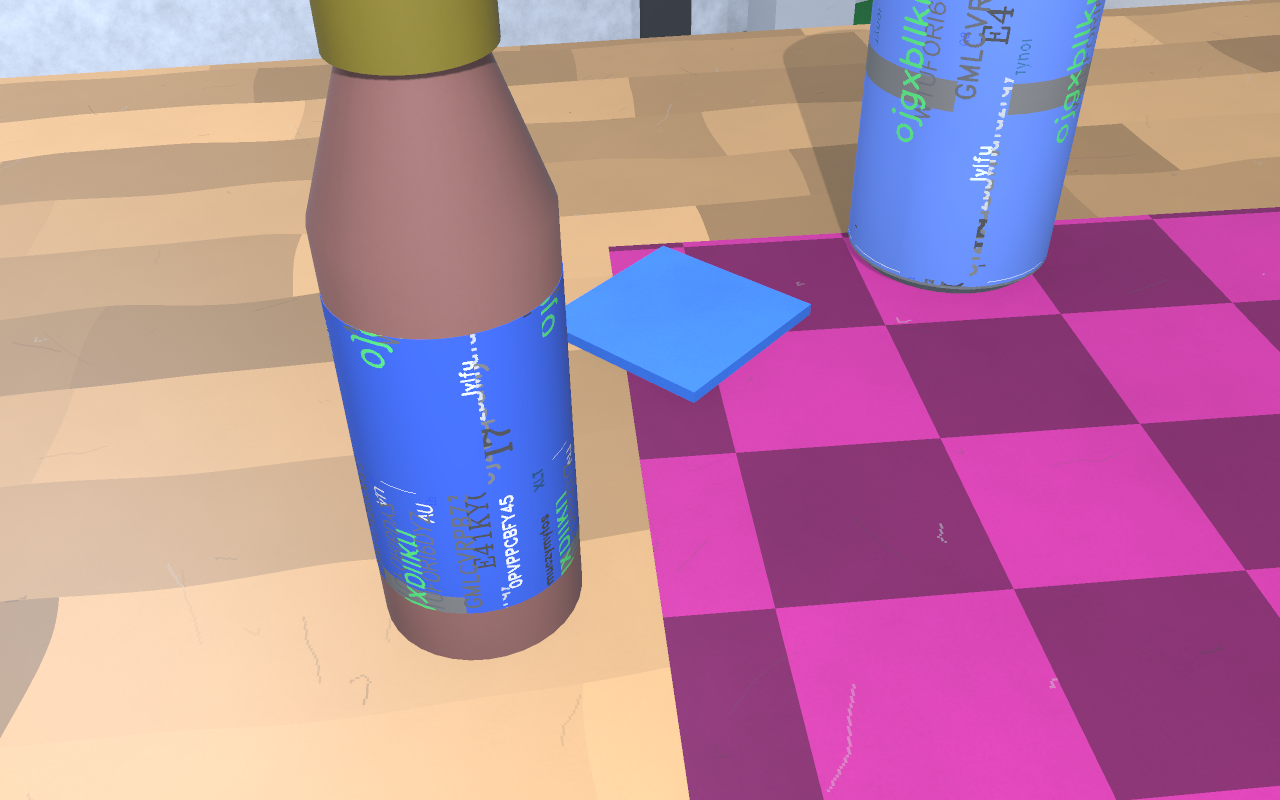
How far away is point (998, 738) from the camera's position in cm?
23.1

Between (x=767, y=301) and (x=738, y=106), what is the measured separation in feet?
0.54

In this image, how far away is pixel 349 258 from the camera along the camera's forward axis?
0.19m

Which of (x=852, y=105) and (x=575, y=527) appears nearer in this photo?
(x=575, y=527)

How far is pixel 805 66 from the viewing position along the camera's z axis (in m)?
0.53

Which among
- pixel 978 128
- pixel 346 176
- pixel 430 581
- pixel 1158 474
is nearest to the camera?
pixel 346 176

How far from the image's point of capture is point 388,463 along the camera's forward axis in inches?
8.64

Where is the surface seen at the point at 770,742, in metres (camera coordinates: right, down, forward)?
(0.026, 0.069, 0.231)

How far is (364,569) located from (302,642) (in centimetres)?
2.4

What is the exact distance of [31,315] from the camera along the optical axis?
36.5cm

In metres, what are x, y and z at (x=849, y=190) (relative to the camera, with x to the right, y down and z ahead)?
(0.078, -0.078, 0.426)

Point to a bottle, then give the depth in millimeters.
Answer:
(446, 324), 197 millimeters

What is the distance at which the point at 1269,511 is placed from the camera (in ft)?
0.93

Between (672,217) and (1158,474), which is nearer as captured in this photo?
(1158,474)

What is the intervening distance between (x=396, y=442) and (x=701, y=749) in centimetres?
8.7

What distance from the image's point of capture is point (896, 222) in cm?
35.8

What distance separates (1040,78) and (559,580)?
19.8cm

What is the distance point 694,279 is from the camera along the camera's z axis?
36.9cm
